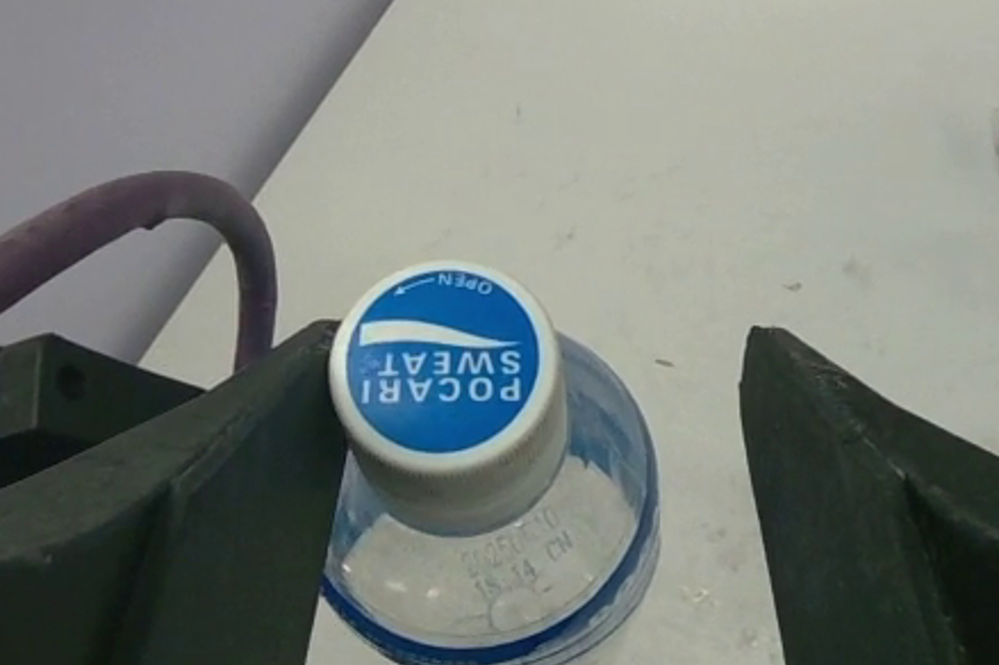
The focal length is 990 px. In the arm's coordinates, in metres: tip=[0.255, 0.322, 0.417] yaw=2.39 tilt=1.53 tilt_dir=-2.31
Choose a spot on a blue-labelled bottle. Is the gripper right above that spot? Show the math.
Blue-labelled bottle: at (547, 563)
Where the gripper would land: (594, 408)
Gap right in the image ≈ -0.009 m
Gap up in the image ≈ -0.024 m
Image right, in the arm's axes = (cos(yaw), sin(yaw)) = (cos(2.39), sin(2.39)) = (-0.731, 0.683)
Image up, in the arm's axes = (-sin(yaw), cos(yaw)) = (-0.683, -0.731)
Move = gap right × image right + gap up × image up = -0.009 × (-0.731, 0.683) + (-0.024) × (-0.683, -0.731) = (0.023, 0.011) m
Goal = tip + move = (0.255, 0.322) + (0.023, 0.011) = (0.278, 0.333) m
Length of the move = √(0.023² + 0.011²) = 0.025 m
Lined up (within 0.02 m)? 0.025 ≥ 0.02, so no
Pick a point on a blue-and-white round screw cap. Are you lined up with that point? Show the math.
Blue-and-white round screw cap: at (447, 370)
Where the gripper would land: (594, 408)
Gap right in the image ≈ -0.003 m
Gap up in the image ≈ -0.018 m (measured in the arm's xy plane; from this camera angle, the point appears above the landing spot)
Image right, in the arm's axes = (cos(yaw), sin(yaw)) = (cos(2.39), sin(2.39)) = (-0.731, 0.683)
Image up, in the arm's axes = (-sin(yaw), cos(yaw)) = (-0.683, -0.731)
Move = gap right × image right + gap up × image up = -0.003 × (-0.731, 0.683) + (-0.018) × (-0.683, -0.731) = (0.014, 0.011) m
Goal = tip + move = (0.255, 0.322) + (0.014, 0.011) = (0.269, 0.333) m
Length of the move = √(0.014² + 0.011²) = 0.018 m
Lined up (within 0.02 m)? 0.018 < 0.02, so yes
